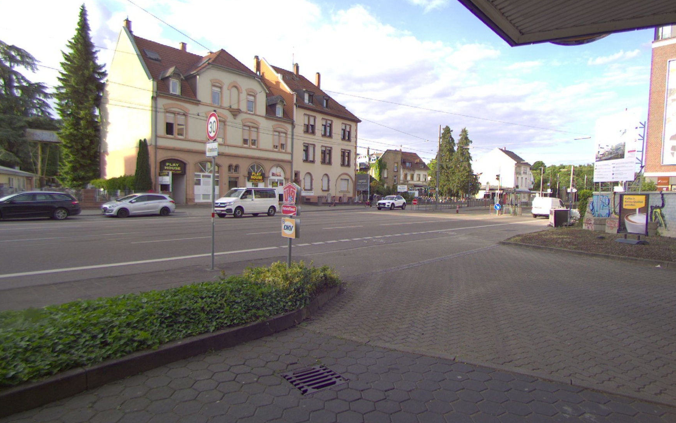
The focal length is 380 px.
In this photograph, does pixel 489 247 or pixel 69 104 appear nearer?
pixel 489 247

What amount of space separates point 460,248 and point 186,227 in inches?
435

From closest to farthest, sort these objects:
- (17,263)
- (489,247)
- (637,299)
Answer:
(637,299) → (17,263) → (489,247)

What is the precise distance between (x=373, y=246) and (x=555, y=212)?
1605 centimetres

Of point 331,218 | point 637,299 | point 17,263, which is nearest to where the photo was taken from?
point 637,299

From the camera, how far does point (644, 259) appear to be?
9.06 meters

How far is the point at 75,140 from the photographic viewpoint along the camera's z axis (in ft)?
129

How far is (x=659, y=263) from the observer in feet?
28.8

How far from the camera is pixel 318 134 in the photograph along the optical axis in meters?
48.1

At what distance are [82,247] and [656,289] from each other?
1334 cm

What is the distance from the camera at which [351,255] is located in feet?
35.7

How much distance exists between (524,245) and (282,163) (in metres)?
34.3

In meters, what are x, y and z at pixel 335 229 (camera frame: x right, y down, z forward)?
(-0.12, 0.80, 17.18)

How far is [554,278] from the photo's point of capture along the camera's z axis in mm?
7533

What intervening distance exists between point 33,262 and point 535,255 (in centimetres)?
1250

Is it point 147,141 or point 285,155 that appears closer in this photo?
point 147,141

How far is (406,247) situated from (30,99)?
8490 cm

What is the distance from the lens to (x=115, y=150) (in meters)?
37.2

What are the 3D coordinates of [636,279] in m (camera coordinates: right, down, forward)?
(5.67, 1.24, 7.22)

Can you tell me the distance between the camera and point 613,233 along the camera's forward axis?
49.4 feet

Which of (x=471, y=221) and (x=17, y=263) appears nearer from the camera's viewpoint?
(x=17, y=263)

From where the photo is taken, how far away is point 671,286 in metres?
6.54

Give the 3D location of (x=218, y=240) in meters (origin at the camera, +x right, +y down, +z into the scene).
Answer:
(-4.04, 0.94, 12.87)
